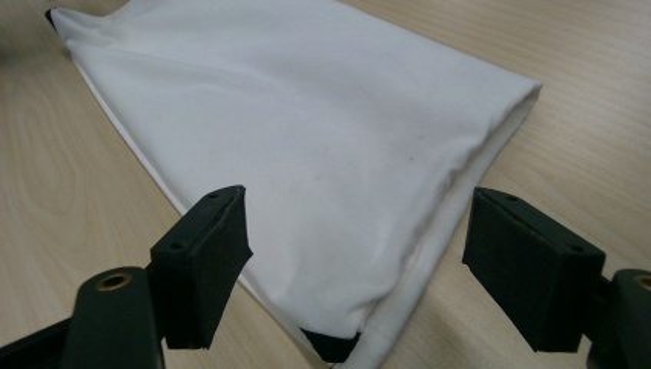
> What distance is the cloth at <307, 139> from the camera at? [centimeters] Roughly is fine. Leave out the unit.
19
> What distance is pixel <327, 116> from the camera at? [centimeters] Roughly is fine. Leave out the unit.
20
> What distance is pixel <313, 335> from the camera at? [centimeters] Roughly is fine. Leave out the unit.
13
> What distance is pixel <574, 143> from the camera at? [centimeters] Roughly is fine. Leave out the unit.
17
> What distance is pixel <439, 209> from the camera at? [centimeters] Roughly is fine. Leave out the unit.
16
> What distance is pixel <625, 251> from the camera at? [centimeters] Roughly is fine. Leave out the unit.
13
